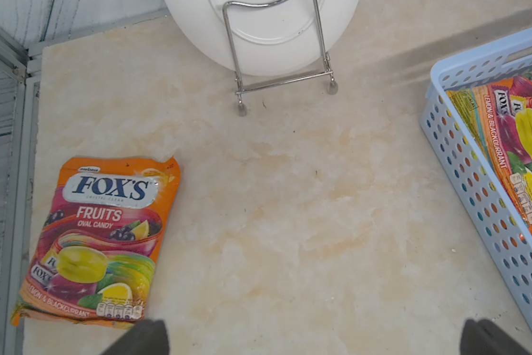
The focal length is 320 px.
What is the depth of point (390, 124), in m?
0.371
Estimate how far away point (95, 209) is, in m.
0.321
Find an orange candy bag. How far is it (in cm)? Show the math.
Location: (90, 271)
Edge pixels: (43, 228), (157, 258)
Span in pixels = sqrt((157 - 43)**2 + (258 - 228)**2) = 118 px
Real span ~ 11.7 cm
Distance = focal length * real span / span in pixels = 320 * 11.7 / 118 = 31.7 cm
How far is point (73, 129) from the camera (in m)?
0.388
